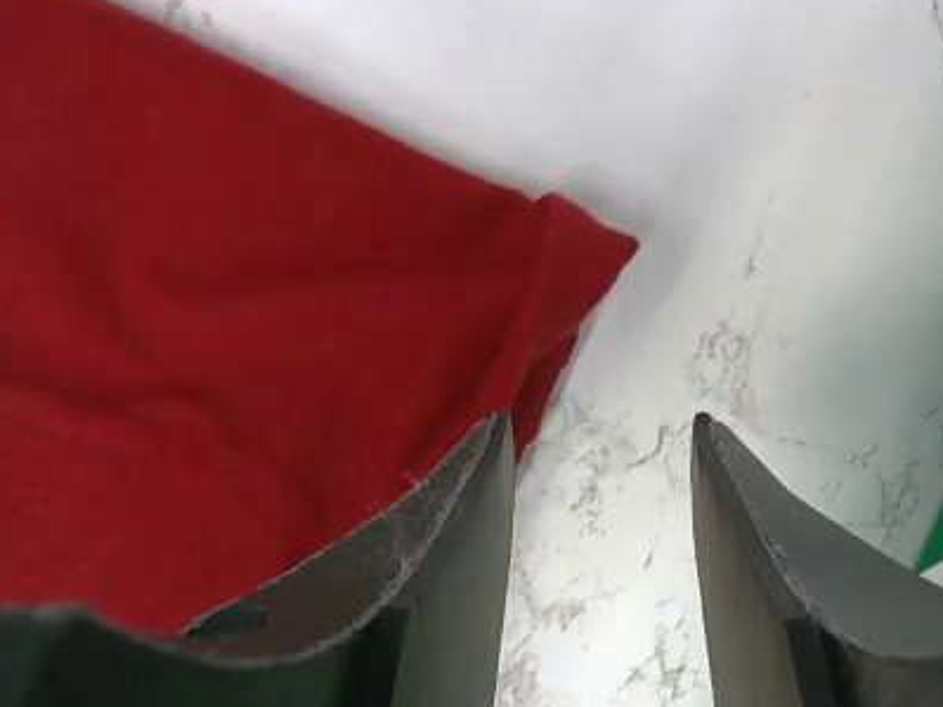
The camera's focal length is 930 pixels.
L/R of the red cloth located at (x=183, y=318) w.r.t. gripper:
left
lateral correction for the marble:
right
camera range to the red cloth located at (x=183, y=318):
20.0 cm
the marble forward distance from tips along the gripper's pointing direction:
11.9 cm
